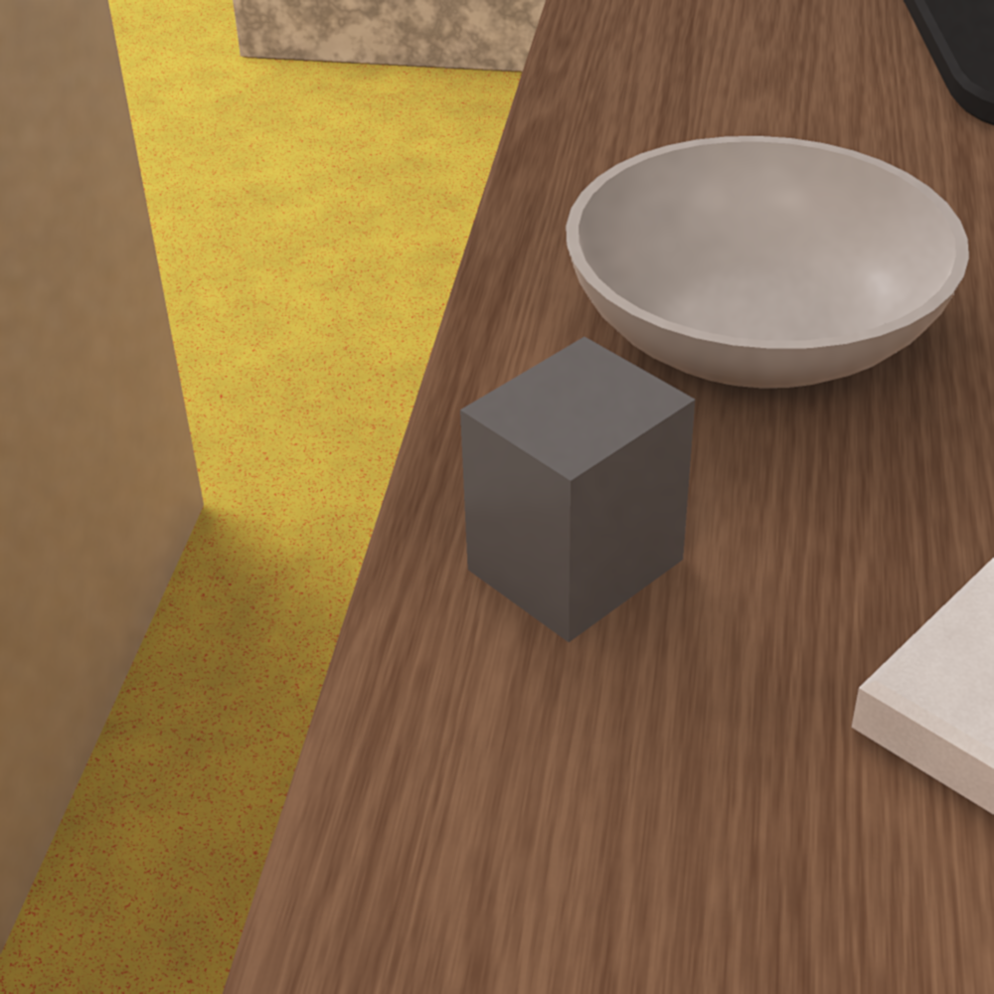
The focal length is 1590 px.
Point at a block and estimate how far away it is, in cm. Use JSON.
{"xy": [576, 485], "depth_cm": 29.8}
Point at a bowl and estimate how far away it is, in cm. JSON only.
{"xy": [765, 257], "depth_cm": 42.2}
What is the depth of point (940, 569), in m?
0.34
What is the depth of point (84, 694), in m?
1.10
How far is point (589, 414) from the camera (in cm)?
31.0
